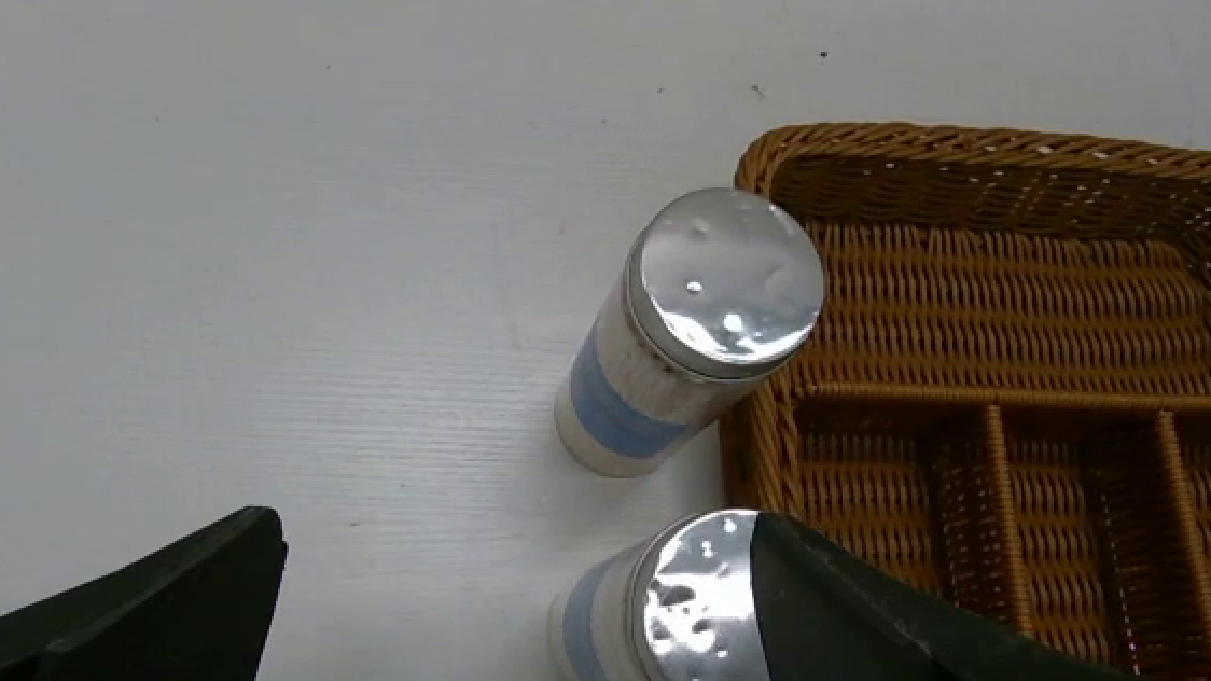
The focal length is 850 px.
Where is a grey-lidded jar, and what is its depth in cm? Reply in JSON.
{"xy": [714, 302], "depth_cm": 24.2}
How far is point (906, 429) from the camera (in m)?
0.385
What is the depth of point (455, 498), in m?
0.366
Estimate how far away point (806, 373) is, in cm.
40.3
